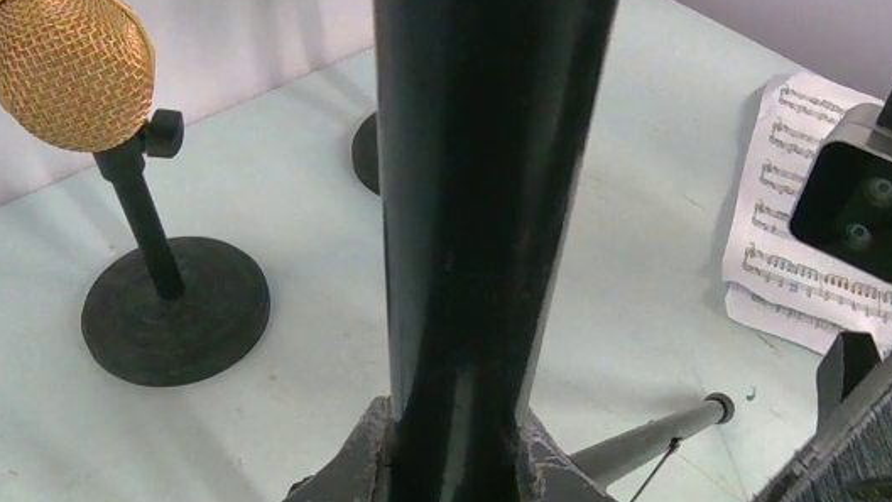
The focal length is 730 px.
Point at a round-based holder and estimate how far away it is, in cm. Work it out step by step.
Location: (163, 342)
Edge pixels: (85, 340), (267, 285)
Size in pixels = sqrt((267 - 85)^2 + (340 - 285)^2) = 190 px
Real size ≈ 11.1 cm
Distance from the camera = focal length * real size / size in pixels = 730 * 11.1 / 190 = 42.6 cm
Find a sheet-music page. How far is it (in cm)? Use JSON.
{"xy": [799, 296], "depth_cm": 49.8}
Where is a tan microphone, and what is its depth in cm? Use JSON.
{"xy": [65, 43], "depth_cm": 20.6}
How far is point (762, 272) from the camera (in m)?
0.510
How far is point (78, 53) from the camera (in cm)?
20.8
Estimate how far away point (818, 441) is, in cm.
12.6
